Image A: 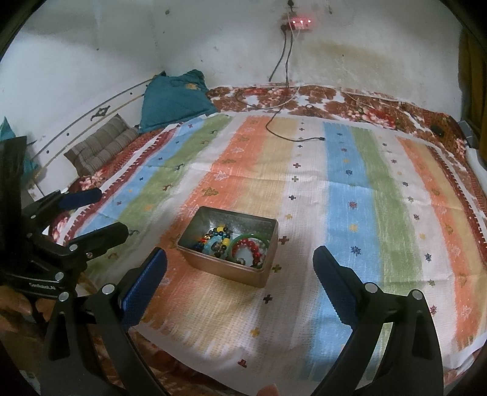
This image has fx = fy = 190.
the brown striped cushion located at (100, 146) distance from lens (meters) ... 0.672
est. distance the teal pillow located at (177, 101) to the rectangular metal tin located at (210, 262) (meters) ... 0.895
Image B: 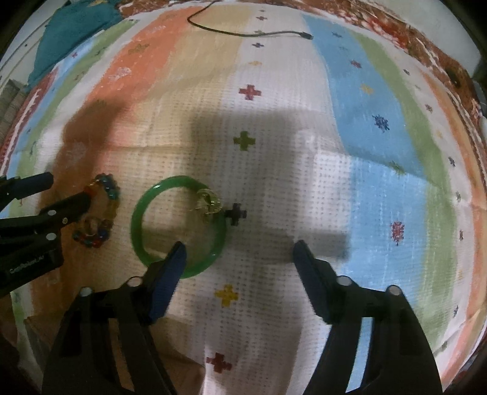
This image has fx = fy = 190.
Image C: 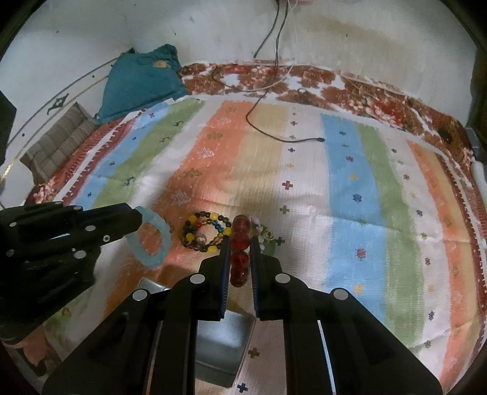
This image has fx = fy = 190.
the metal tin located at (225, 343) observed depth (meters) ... 0.188
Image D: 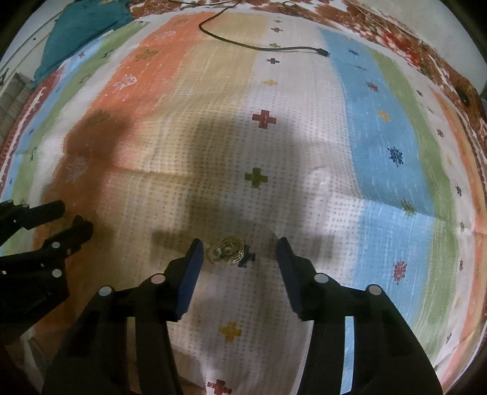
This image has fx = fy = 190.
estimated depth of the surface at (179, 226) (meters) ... 0.126
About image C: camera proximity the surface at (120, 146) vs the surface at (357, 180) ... surface at (357, 180)
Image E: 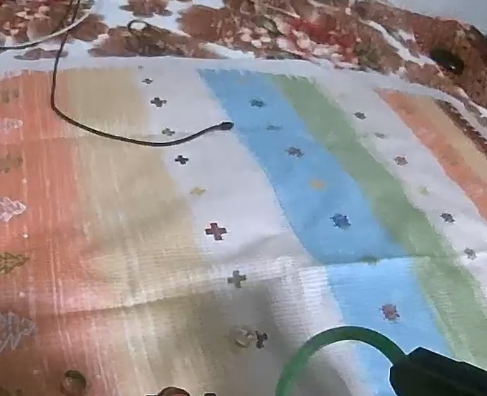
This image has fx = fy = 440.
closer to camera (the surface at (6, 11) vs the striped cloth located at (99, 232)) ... striped cloth located at (99, 232)
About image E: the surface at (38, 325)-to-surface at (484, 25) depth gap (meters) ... 0.906
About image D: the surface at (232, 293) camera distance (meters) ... 0.112
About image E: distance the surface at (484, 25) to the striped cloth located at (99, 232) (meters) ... 1.367
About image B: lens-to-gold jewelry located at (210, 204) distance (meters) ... 0.126
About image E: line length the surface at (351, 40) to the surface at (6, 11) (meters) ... 0.677
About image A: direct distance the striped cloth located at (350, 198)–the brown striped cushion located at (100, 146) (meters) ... 0.992
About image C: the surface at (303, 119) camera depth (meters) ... 0.483
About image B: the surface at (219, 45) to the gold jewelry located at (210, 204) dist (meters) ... 0.213
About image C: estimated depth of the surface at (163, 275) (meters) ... 0.247
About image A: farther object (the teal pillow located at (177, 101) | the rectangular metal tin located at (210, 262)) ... teal pillow
